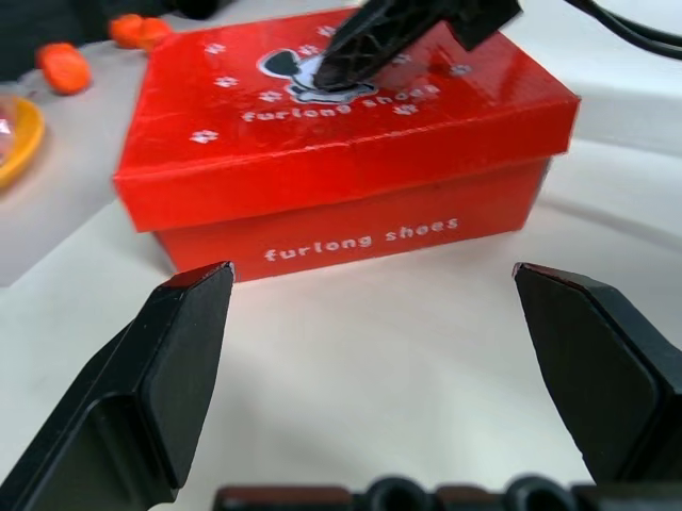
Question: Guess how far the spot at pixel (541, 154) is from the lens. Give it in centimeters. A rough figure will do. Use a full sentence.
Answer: The camera is separated from the spot at pixel (541, 154) by 19 centimeters.

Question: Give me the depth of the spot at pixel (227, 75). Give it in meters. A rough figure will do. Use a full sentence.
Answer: From the lens, the spot at pixel (227, 75) is about 0.22 meters away.

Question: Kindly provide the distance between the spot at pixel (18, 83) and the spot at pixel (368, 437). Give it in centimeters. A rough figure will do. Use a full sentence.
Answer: Taking depth into account, the spot at pixel (18, 83) and the spot at pixel (368, 437) are 44 centimeters apart.

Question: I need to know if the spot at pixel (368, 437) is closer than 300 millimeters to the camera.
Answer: Yes.

